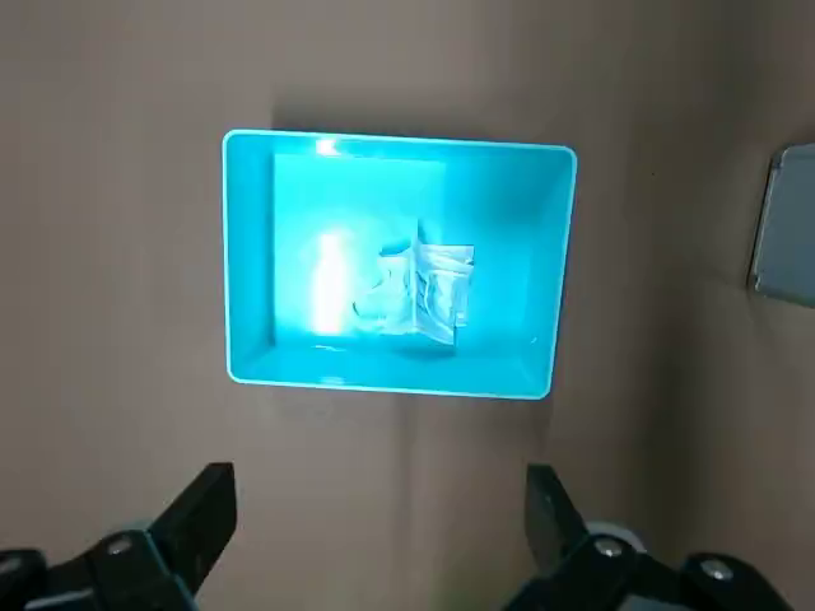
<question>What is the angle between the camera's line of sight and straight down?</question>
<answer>Around 11 degrees.</answer>
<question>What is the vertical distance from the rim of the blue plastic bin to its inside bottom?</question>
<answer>Around 3.8 inches.</answer>
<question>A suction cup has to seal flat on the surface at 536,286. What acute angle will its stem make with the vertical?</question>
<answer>Around 85 degrees.</answer>
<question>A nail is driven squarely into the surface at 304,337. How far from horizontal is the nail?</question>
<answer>Around 89 degrees.</answer>
